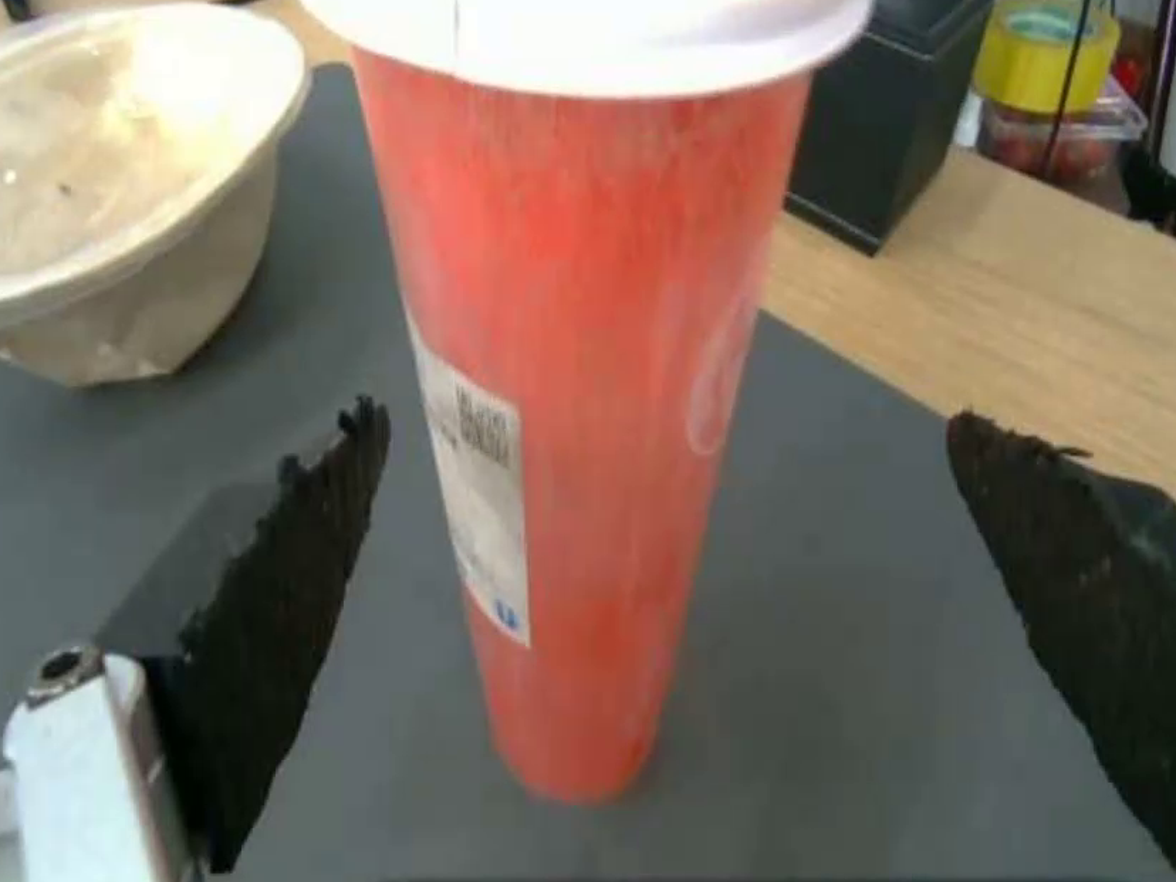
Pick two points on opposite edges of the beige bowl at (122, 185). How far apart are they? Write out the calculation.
Real size ≈ 16.8 cm
Opposite edges: (122, 7), (122, 379)
Apparent size = 379 - 7 = 372 px
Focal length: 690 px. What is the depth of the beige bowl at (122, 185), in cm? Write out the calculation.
Distance from the camera = focal length × real size / apparent size = 690 × 16.8 / 372 = 31.2 cm
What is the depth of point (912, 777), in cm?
21.9
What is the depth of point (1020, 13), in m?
0.668
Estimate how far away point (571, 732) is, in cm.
18.0
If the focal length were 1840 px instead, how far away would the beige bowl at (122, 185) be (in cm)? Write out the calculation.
Distance from the camera = focal length × real size / apparent size = 1840 × 16.8 / 372 = 83.1 cm
